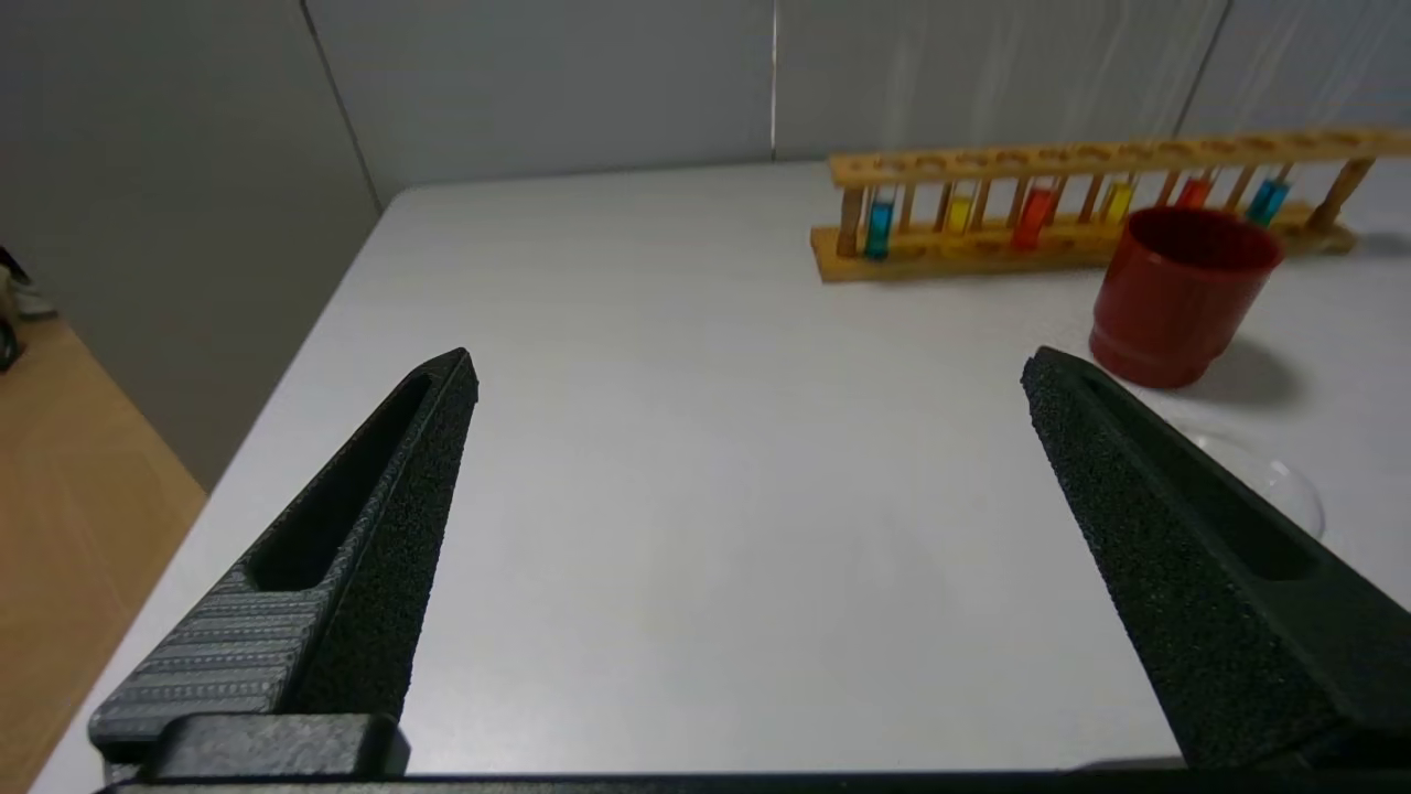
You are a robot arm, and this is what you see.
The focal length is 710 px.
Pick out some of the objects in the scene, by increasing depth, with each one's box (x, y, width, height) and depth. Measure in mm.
1. clear glass dish: [1173, 422, 152, 118]; 364 mm
2. red cup: [1089, 206, 194, 182]; 393 mm
3. test tube: [864, 186, 32, 74]; 518 mm
4. test tube: [1176, 176, 35, 32]; 519 mm
5. test tube: [1011, 186, 44, 64]; 524 mm
6. test tube: [1246, 164, 45, 63]; 532 mm
7. test tube: [1101, 181, 32, 43]; 533 mm
8. test tube: [946, 194, 27, 40]; 542 mm
9. wooden test tube rack: [810, 129, 601, 153]; 547 mm

